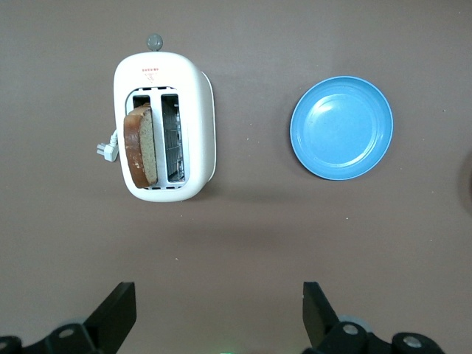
to reach the slice seen at 139,145 do the jaws go right? Write 1 for yes and 0 for no.
=> 0
to reach the toaster seen at 198,119 do the jaws go right? Write 1 for yes and 0 for no.
=> 0
Along the approach axis only, how far from the fingertips to the toaster seen at 198,119?
=> About 26.9 cm
i need the depth for the slice seen at 139,145
=> About 35.5 cm
